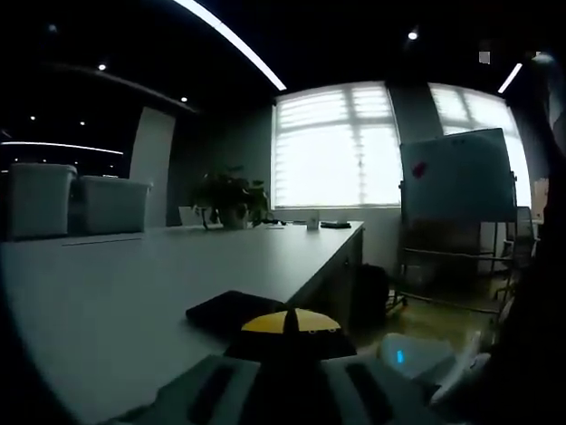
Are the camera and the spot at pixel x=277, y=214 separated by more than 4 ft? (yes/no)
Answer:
Yes.
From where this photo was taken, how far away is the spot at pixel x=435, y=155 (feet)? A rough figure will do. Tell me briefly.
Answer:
Roughly 3 ft from the viewpoint.
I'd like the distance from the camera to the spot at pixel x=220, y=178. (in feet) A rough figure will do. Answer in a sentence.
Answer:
The depth is 3 ft.
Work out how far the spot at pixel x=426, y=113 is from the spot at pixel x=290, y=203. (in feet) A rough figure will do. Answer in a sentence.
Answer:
The distance is about 6 ft.
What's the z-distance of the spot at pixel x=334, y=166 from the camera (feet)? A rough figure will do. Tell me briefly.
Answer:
Close to 6 ft.
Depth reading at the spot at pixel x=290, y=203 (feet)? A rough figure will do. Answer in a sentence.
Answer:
It's 7 ft away.
